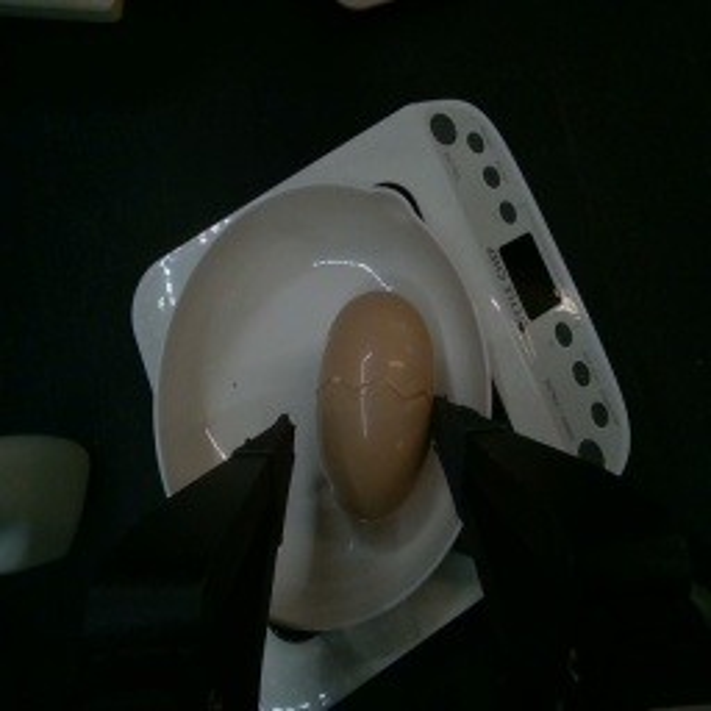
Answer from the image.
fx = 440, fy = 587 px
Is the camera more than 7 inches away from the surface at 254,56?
Yes.
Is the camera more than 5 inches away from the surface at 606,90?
Yes.
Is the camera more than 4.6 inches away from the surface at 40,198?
Yes.
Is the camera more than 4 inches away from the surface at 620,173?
Yes.
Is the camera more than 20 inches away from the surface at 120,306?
No.
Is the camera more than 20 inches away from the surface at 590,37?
No.
